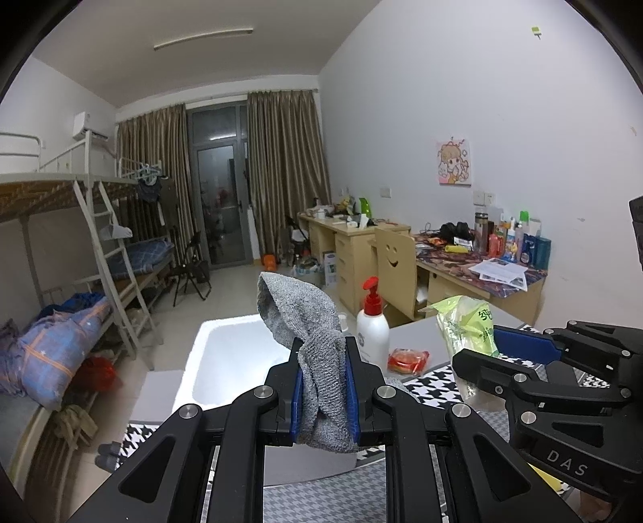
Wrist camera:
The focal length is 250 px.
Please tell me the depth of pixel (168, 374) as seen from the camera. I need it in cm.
Maybe 42.8 centimeters.

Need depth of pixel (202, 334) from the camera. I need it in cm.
It's 29.4 centimeters away.

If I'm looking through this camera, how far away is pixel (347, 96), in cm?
244.0 centimeters from the camera.

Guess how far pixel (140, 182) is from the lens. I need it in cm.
202.5 centimeters or so.

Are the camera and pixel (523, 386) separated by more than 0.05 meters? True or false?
True.

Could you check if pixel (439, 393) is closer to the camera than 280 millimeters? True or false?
False.

